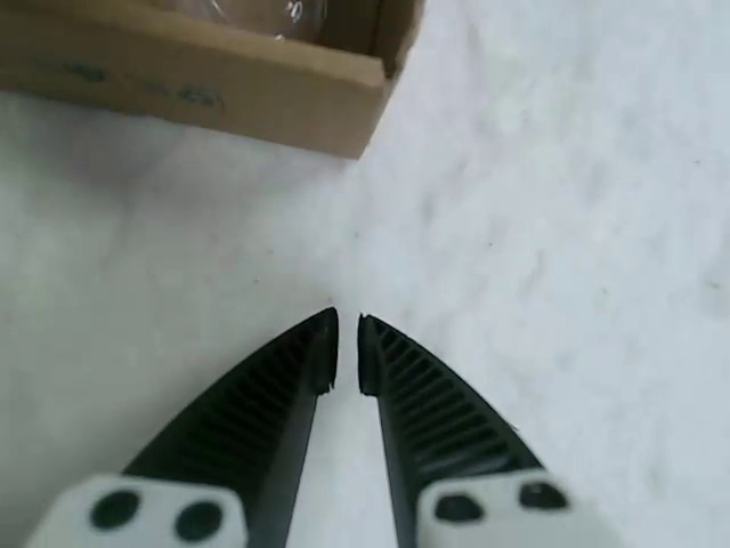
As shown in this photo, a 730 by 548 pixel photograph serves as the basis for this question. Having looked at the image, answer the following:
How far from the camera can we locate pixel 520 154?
16.8 cm

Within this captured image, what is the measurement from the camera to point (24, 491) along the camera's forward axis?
0.469 ft

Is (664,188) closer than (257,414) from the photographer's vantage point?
No

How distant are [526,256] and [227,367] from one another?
0.10 meters

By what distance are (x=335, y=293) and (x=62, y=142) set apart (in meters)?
0.09

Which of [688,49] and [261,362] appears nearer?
[261,362]

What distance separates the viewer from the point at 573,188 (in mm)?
169

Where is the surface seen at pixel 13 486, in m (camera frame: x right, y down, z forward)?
(-0.101, 0.059, 0.143)

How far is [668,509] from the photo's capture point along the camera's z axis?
0.16 m

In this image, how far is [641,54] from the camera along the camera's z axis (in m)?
0.18

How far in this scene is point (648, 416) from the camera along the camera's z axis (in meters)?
0.17

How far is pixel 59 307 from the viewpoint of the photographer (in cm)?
14.8

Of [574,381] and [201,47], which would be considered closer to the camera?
[201,47]

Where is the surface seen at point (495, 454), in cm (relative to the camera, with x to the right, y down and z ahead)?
(2.1, 3.2, 9.0)

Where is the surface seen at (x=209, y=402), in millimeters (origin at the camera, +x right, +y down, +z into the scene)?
(-33, 25, 102)

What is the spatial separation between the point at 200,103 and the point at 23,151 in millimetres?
62

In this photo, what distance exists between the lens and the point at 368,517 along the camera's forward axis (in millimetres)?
154

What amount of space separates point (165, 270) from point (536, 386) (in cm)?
11.9

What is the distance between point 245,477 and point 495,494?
0.04 metres

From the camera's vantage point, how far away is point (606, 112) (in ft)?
0.57

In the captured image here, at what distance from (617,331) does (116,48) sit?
6.24 inches
